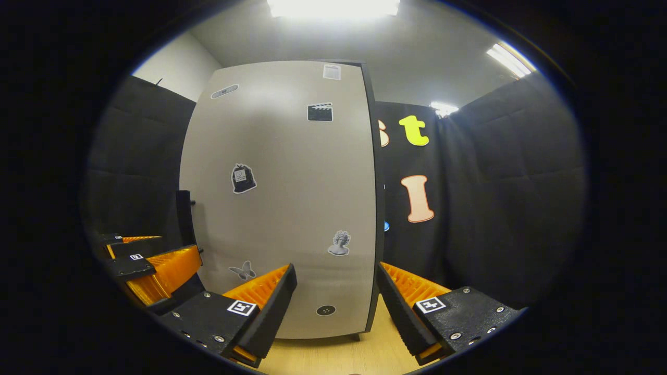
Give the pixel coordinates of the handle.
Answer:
(183, 219)

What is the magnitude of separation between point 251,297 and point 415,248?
0.93 meters

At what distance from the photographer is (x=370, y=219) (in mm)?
272

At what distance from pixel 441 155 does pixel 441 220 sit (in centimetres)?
50.4

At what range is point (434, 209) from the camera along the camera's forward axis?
2.804 ft

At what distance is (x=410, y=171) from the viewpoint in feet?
3.05

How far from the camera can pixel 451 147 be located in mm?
919

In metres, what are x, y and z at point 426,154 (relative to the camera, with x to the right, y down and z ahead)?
(0.610, -0.275, 0.962)

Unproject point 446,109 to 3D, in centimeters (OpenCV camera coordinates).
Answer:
(93.9, -78.0, 99.9)

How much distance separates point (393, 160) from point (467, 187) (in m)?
0.52

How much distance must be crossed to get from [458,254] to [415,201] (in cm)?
47.4

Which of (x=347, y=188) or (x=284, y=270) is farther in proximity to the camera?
(x=347, y=188)

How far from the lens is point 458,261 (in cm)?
69.2

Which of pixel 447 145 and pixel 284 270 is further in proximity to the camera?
pixel 447 145

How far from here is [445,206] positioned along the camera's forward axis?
2.805ft

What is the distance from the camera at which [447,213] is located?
33.17 inches

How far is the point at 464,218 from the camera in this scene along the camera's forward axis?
0.75 m

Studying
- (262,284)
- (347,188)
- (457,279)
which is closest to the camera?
(262,284)
